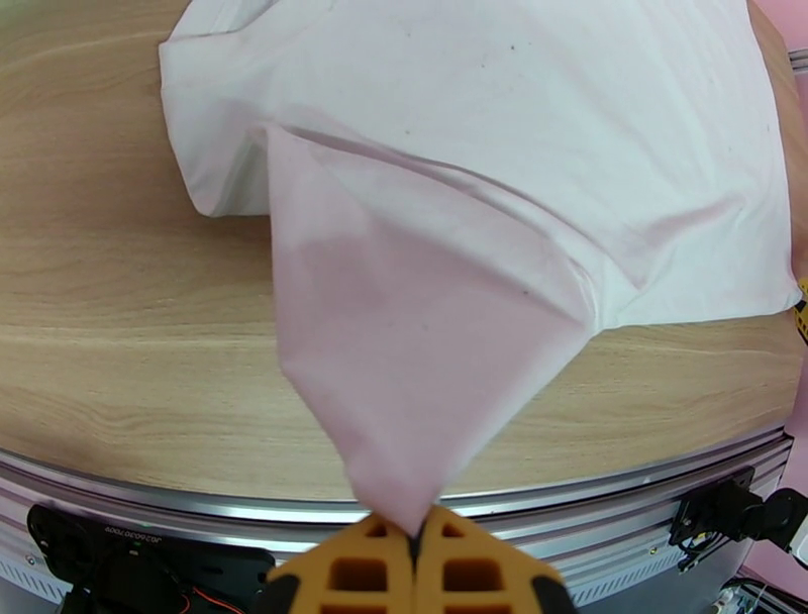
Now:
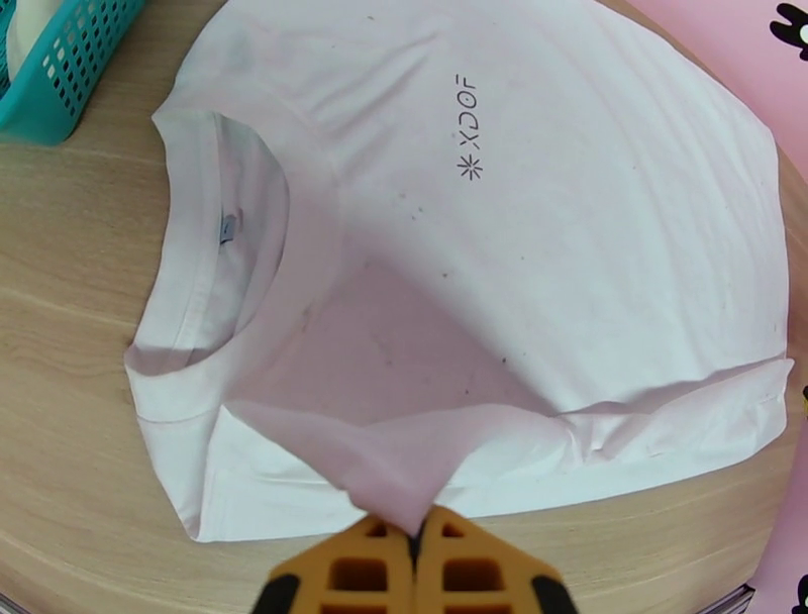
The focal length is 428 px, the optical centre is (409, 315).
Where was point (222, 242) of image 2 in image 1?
out of view
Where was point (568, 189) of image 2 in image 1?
out of view
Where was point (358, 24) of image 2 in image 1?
out of view
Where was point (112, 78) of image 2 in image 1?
out of view
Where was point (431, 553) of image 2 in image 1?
on the gripper
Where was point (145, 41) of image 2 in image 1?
out of view
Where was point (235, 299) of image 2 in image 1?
out of view
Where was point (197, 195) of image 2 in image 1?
out of view
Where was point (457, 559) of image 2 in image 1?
on the gripper
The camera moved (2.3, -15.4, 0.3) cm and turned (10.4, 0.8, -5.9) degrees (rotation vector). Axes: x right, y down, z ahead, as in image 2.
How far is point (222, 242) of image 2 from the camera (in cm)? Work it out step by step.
In image 1: out of view, so can't triangulate
Depth by eye ≈ 20.9 cm
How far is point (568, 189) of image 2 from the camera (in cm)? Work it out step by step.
In image 1: out of view, so can't triangulate
Depth by eye ≈ 27.2 cm
